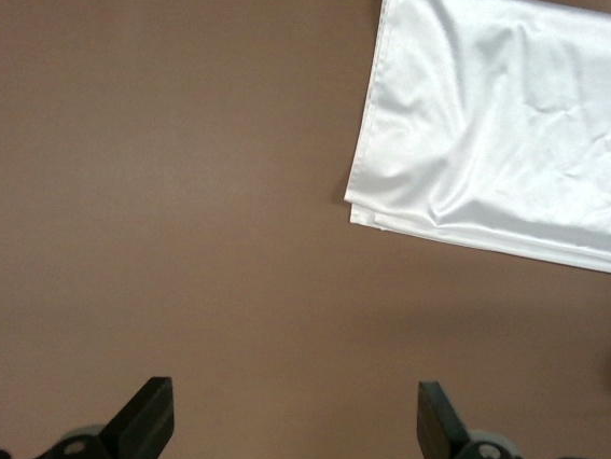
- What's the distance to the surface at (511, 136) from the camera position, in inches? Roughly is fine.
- ~23 in
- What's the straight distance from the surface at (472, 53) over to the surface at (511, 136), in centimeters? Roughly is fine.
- ~13 cm
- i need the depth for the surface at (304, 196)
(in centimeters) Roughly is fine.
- ~60 cm
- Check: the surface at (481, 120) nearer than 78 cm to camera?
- yes
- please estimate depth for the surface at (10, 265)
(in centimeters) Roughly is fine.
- ~62 cm
